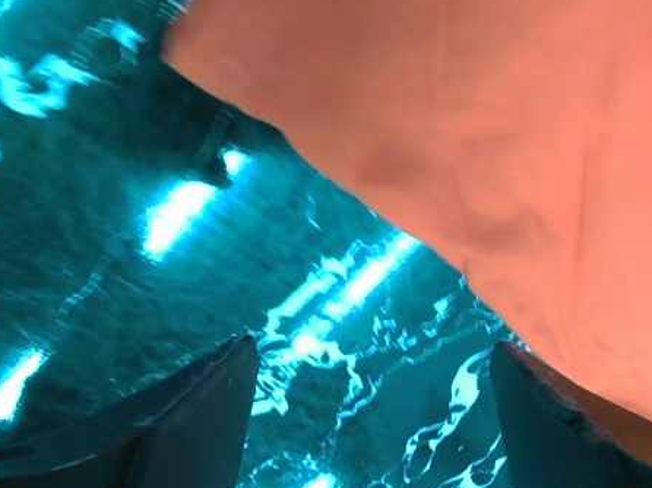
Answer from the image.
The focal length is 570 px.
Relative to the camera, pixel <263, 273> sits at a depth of 8 in.
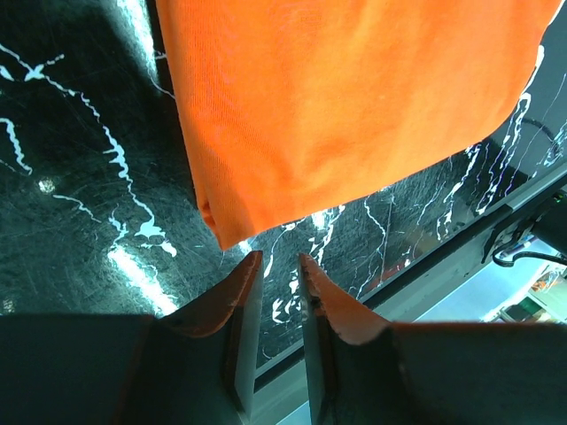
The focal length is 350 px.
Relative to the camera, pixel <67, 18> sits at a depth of 4 in.
